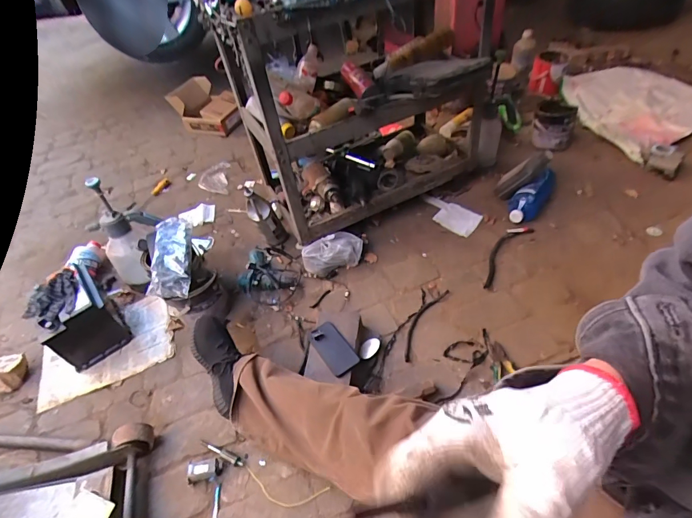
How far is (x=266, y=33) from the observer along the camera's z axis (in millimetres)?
782

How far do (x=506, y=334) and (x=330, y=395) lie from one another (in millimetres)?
555

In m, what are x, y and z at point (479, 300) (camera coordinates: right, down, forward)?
(0.378, 0.118, 1.123)

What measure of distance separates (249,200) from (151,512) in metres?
0.796

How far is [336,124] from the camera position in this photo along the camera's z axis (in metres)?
0.999

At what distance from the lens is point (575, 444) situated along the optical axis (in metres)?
0.202

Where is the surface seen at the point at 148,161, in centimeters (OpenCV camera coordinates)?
(-82.4, -40.6, 165.9)

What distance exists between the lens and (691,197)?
4.555 feet

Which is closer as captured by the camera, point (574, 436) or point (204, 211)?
point (574, 436)

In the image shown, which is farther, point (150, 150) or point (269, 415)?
point (150, 150)

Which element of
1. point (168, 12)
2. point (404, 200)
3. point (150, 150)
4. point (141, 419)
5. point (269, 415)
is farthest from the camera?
point (150, 150)

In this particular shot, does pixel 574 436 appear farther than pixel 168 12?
No

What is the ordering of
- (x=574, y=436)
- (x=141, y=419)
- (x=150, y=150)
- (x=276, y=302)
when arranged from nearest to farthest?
(x=574, y=436), (x=141, y=419), (x=276, y=302), (x=150, y=150)

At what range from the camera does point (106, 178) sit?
5.341 feet

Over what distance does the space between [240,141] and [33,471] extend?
1.271 m

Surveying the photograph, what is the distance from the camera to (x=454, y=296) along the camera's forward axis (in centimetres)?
112.1

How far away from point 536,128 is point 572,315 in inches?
31.49

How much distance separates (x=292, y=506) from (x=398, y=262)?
2.371 ft

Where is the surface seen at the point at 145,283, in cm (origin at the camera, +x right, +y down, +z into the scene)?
(-60.6, 7.3, 120.2)

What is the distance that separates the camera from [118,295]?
1235 mm

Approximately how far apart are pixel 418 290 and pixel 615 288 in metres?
0.553

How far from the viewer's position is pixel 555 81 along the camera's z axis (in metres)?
1.916

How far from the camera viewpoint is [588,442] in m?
0.204
